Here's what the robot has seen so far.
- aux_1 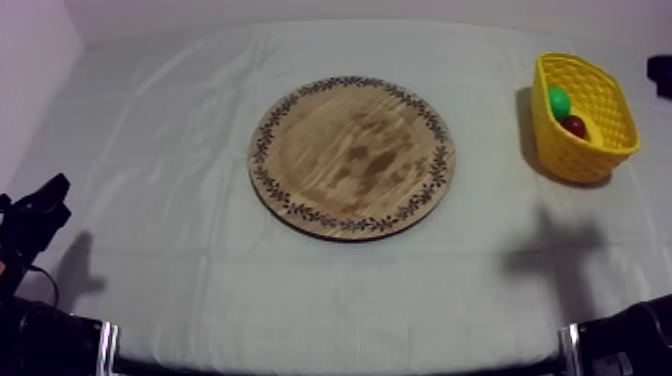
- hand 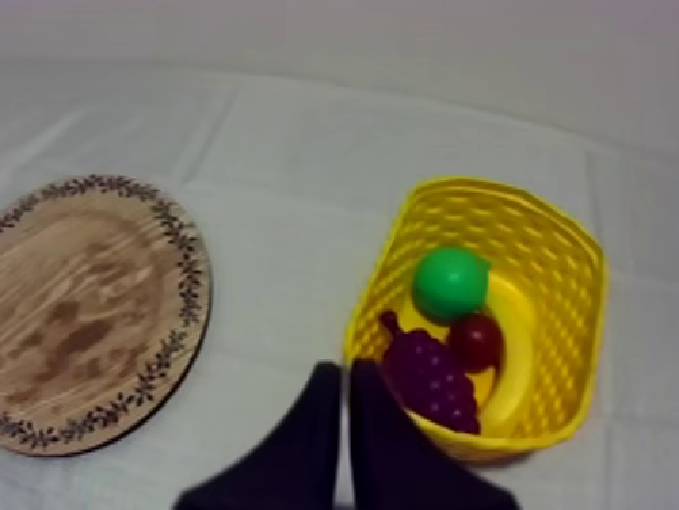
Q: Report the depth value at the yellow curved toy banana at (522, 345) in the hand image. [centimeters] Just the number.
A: 45.0
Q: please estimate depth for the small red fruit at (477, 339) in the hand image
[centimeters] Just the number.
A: 41.7
